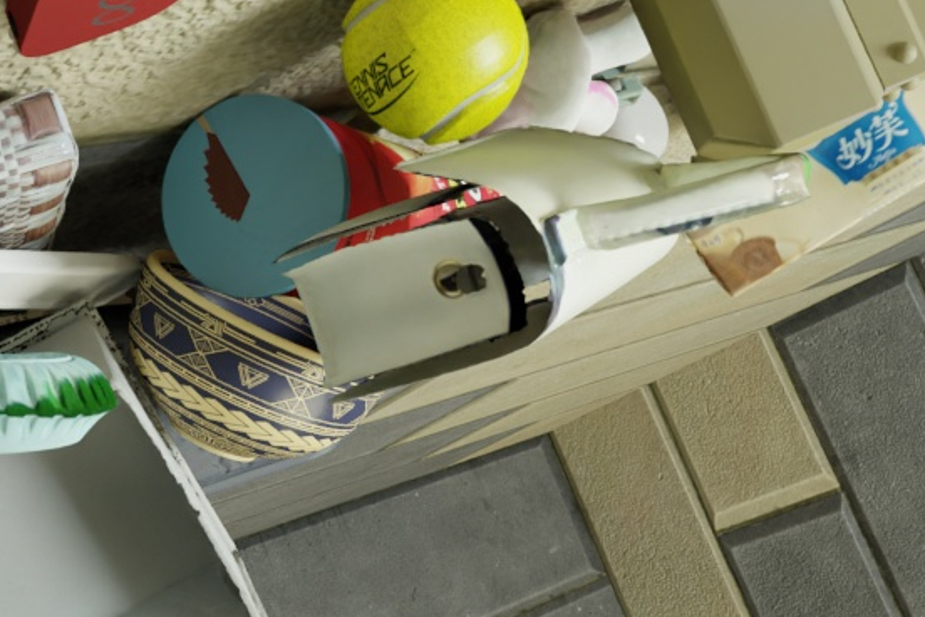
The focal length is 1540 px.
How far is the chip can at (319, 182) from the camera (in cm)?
69.9
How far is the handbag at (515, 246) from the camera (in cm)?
55.1
